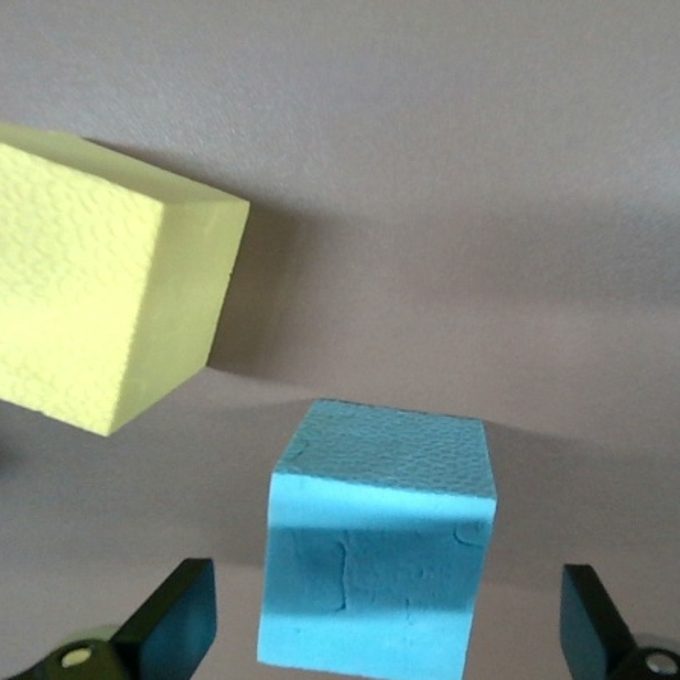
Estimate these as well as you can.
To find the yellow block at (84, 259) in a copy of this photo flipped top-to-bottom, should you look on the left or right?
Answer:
left
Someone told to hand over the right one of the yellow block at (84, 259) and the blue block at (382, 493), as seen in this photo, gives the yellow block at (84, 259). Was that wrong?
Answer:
yes
